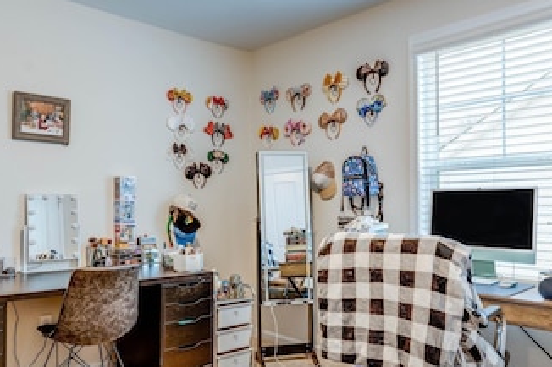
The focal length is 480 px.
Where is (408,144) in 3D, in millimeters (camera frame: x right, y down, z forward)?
(869, -251, 3178)

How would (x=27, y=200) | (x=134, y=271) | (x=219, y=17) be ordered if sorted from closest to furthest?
(x=134, y=271) < (x=27, y=200) < (x=219, y=17)

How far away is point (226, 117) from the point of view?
13.4 feet

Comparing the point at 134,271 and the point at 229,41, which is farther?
the point at 229,41

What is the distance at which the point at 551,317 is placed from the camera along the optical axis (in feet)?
6.28

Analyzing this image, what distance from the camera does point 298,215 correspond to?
11.9 ft

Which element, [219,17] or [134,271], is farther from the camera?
[219,17]

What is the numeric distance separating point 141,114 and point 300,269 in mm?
1661

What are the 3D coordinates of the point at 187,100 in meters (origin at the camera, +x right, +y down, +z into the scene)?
(-0.71, -0.66, 3.81)

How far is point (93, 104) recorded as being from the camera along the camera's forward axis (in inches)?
130

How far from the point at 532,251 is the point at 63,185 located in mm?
2763

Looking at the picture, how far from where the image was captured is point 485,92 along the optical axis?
9.40 feet

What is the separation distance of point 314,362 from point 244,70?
2512 mm

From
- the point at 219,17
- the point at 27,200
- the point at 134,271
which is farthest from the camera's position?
the point at 219,17

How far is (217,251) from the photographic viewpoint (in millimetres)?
3967

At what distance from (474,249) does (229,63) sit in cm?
261

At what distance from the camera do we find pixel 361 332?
1.87 meters

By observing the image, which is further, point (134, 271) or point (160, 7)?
point (160, 7)

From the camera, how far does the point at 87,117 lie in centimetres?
326

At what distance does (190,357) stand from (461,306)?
1762 millimetres

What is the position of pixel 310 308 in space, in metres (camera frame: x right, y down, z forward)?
(0.26, 0.97, 3.64)

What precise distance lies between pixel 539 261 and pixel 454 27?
4.75 ft

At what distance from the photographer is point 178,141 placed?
375 centimetres
